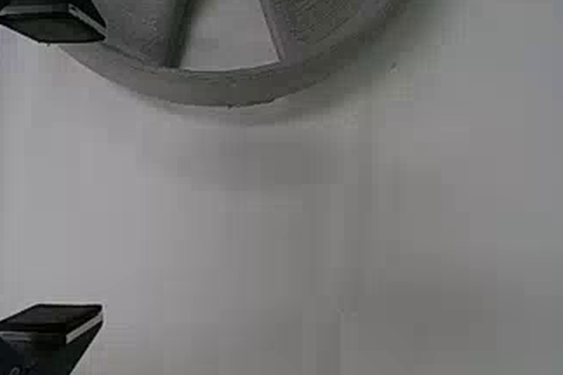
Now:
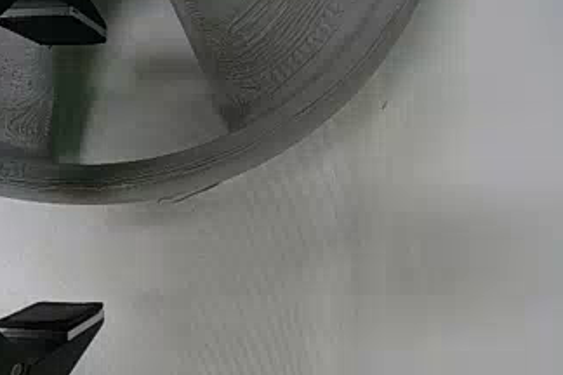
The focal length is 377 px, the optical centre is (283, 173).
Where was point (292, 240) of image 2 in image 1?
[317, 153]
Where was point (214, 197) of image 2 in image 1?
[265, 116]
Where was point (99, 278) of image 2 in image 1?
[179, 163]
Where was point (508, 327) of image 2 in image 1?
[475, 242]
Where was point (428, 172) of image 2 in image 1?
[423, 117]
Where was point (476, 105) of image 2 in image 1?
[465, 73]
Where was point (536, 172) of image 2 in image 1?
[507, 127]
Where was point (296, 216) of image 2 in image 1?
[321, 136]
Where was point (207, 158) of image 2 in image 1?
[268, 73]
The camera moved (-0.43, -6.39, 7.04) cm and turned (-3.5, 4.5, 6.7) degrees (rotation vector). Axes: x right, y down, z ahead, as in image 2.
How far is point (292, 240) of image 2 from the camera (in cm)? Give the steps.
Same point in image 1: (317, 153)
Lens distortion: small
Without the rotation = (317, 153) rotated by (3.5, -4.5, -6.7) degrees = (284, 128)
Disparity in y = 128 - 240 = -112 px
Pixels from centre = 128 - 173 = -45 px
Depth = (focal length × move down - pixels from centre × move ahead) / disparity = (377 × (-6.39) - (-45) × 7.04) / (-112) = (-2409.03 - (-316.8)) / (-112) = -2092.23 / (-112) = 18.7 cm
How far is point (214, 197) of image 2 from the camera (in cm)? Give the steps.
Same point in image 1: (265, 116)
Lens distortion: small
Without the rotation = (265, 116) rotated by (3.5, -4.5, -6.7) degrees = (227, 96)
Disparity in y = 96 - 197 = -101 px
Pixels from centre = 96 - 173 = -77 px
Depth = (focal length × move down - pixels from centre × move ahead) / disparity = (377 × (-6.39) - (-77) × 7.04) / (-101) = (-2409.03 - (-542.08)) / (-101) = -1866.95 / (-101) = 18.5 cm
